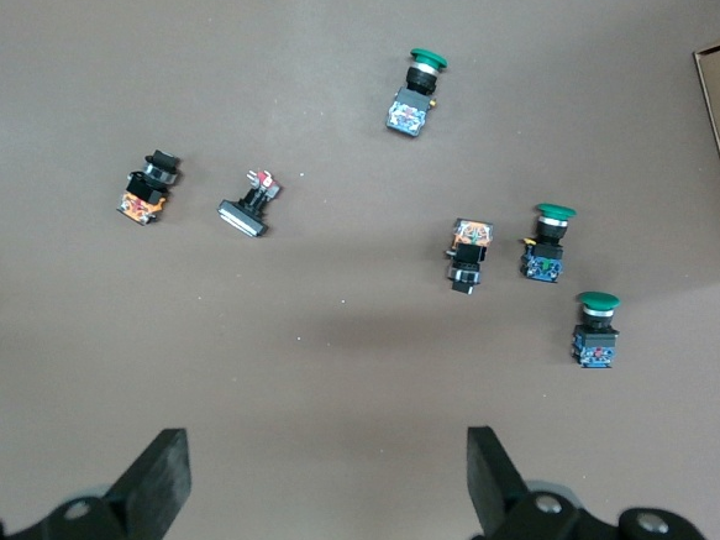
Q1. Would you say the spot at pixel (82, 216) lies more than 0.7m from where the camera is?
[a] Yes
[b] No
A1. b

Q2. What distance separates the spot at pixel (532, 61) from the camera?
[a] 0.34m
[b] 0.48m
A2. b

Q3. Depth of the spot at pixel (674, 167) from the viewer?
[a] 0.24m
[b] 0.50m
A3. b

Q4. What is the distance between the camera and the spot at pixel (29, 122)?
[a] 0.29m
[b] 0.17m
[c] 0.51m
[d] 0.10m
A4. c

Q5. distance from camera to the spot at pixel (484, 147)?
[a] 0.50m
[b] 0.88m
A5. a

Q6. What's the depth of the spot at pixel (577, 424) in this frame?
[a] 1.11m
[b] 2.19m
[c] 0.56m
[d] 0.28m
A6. c

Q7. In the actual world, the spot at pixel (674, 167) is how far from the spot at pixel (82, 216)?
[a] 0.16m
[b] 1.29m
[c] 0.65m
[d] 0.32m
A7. c

